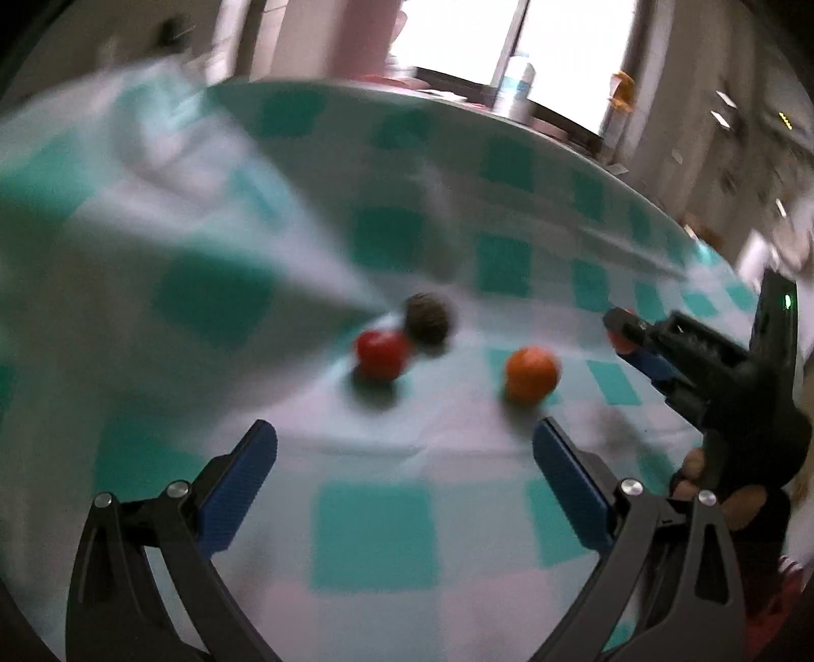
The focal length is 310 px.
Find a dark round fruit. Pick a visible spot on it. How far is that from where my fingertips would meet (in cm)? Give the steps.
Where the fingertips would meet: pixel (405, 416), depth ≈ 13.1 cm
Dark round fruit: pixel (429, 319), depth ≈ 21.9 cm
Forward = object depth - fingertip depth = 21.9 - 13.1 = 8.8 cm
Right of the fingertips ≈ 1.6 cm
Down from the fingertips ≈ -4.5 cm
Total distance = √(forward² + right² + down²) = √(8.8² + 1.6² + (-4.5)²) = 10.0 cm
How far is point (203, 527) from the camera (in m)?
0.054
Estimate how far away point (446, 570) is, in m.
0.111
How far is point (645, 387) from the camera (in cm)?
25.3
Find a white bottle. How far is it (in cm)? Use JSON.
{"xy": [514, 84], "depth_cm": 68.6}
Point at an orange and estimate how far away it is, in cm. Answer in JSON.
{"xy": [530, 375], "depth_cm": 19.0}
